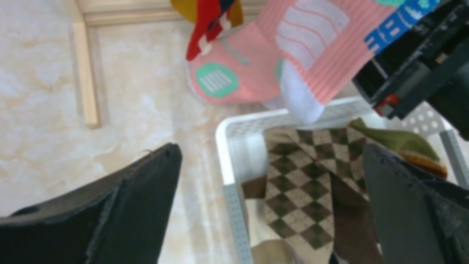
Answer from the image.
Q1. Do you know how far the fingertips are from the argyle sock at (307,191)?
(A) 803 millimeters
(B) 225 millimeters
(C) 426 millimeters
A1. (B) 225 millimeters

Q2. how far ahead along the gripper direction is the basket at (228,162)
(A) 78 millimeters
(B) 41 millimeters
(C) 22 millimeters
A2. (A) 78 millimeters

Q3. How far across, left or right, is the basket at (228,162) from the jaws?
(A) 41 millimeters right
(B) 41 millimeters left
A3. (B) 41 millimeters left

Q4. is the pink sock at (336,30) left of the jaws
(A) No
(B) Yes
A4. (A) No

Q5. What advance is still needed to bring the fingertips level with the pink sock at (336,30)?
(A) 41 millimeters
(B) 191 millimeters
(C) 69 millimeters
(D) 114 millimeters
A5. (C) 69 millimeters

